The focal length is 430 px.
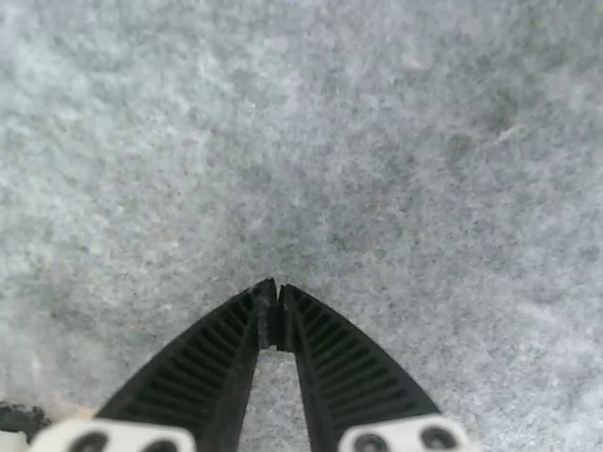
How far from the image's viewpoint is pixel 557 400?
15.3 cm

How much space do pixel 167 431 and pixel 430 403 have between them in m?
0.049

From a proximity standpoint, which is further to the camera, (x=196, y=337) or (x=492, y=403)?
(x=492, y=403)

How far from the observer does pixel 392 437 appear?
7.4 cm

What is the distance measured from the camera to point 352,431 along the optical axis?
76 mm

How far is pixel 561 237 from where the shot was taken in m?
0.131

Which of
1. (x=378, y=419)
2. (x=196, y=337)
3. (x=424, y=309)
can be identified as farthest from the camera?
(x=424, y=309)

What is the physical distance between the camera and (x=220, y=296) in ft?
0.444

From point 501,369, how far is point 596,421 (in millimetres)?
48

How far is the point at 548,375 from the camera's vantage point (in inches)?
5.85

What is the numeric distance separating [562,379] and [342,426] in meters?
0.110

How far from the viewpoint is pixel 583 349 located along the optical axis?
5.73 inches

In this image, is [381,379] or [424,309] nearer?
[381,379]

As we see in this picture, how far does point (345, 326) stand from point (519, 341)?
73 mm

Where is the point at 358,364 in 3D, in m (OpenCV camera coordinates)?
(0.014, 0.032, 0.095)

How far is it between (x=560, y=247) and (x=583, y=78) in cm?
5.0

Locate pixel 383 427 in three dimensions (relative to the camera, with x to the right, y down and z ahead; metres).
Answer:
(0.015, 0.036, 0.075)

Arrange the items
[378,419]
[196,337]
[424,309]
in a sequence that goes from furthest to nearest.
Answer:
[424,309] → [196,337] → [378,419]

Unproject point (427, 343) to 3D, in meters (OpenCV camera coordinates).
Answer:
(0.043, 0.040, 0.143)

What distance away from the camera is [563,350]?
145mm

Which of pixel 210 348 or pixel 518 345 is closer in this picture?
pixel 210 348

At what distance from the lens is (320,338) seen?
0.341 feet
